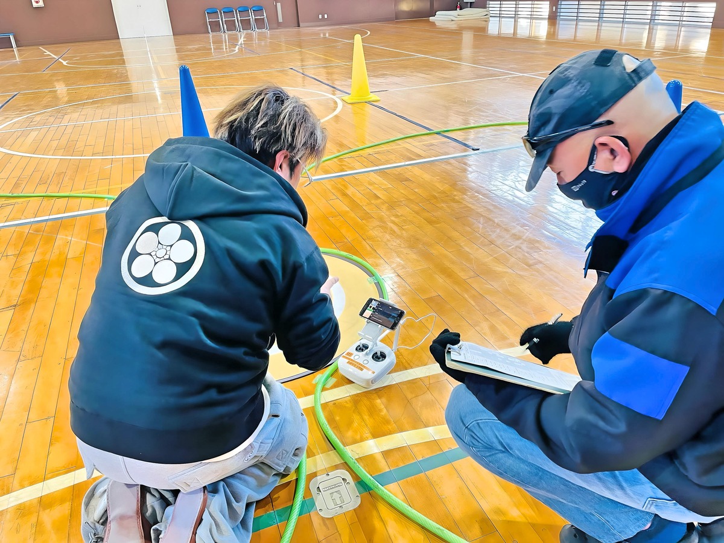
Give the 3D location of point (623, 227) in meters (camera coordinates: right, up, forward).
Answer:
(0.60, 0.10, 1.08)

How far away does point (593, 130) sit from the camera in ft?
3.52

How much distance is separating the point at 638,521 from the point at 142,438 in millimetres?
1279

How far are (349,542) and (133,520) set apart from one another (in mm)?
689

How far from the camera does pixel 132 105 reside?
299 inches

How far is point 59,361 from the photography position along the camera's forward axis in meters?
2.42

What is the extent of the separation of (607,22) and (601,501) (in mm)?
19436

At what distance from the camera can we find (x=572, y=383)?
127 centimetres

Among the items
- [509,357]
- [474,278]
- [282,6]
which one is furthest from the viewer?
[282,6]

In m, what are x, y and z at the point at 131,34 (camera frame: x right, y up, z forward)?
(-8.39, 8.64, 17.19)

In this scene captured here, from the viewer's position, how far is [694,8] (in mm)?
13914

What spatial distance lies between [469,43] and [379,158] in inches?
403

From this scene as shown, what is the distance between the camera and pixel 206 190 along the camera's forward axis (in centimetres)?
113

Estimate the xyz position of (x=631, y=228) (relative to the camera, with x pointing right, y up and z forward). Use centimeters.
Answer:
(61, 10, 107)

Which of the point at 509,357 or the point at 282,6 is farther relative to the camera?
the point at 282,6

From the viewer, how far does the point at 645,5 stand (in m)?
15.1

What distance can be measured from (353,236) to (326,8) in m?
19.1

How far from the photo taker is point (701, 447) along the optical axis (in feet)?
3.01

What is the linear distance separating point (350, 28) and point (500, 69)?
449 inches

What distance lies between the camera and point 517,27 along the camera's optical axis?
54.7 ft

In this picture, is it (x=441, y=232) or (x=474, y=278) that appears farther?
(x=441, y=232)

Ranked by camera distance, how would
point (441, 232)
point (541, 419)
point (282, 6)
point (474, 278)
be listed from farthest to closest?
1. point (282, 6)
2. point (441, 232)
3. point (474, 278)
4. point (541, 419)

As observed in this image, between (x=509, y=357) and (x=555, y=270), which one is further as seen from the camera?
(x=555, y=270)
